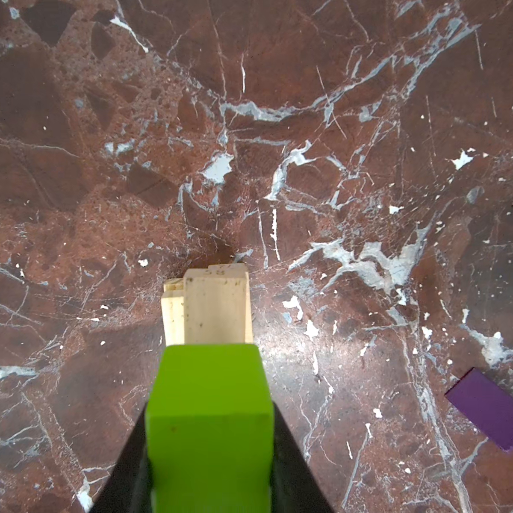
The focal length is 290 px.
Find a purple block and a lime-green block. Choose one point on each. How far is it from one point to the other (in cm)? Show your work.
Purple block: pixel (505, 421), depth ≈ 19.3 cm
Lime-green block: pixel (209, 414), depth ≈ 6.7 cm
Offset across the image ≈ 20.7 cm
Depth offset = 19.3 − 6.7 = 12.6 cm
Straight-line distance = √(offset across the image² + depth offset²) = √(20.7² + 12.6²) = 24.2 cm
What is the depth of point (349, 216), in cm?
19.3
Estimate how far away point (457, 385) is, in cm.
21.3
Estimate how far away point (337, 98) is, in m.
0.180
